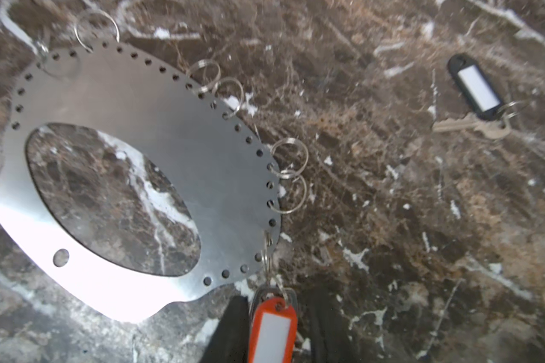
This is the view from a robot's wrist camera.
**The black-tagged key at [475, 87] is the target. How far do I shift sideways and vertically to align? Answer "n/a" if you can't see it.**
right 0.133m / up 0.034m

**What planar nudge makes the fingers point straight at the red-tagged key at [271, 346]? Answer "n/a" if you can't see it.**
left 0.002m / down 0.057m

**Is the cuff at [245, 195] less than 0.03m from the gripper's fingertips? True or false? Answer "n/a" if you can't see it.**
n/a

